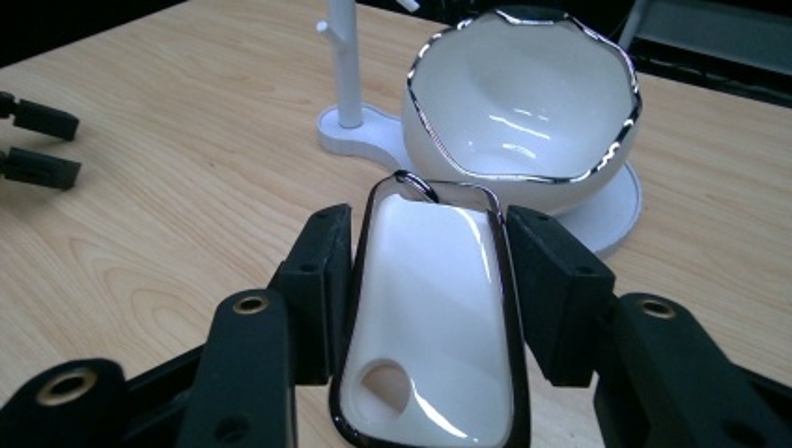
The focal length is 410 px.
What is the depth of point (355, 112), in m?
0.334
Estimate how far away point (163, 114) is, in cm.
38.6
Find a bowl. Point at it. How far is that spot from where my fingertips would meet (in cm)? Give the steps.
Where the fingertips would meet: at (427, 247), depth ≈ 11.2 cm
Bowl: at (520, 107), depth ≈ 28.8 cm
Forward = object depth - fingertip depth = 28.8 - 11.2 = 17.6 cm
Right of the fingertips ≈ 8.0 cm
Down from the fingertips ≈ -8.9 cm
Straight-line distance = sqrt(forward^2 + right^2 + down^2) = sqrt(17.6^2 + 8.0^2 + (-8.9)^2) = 21.3 cm
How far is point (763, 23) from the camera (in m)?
1.207
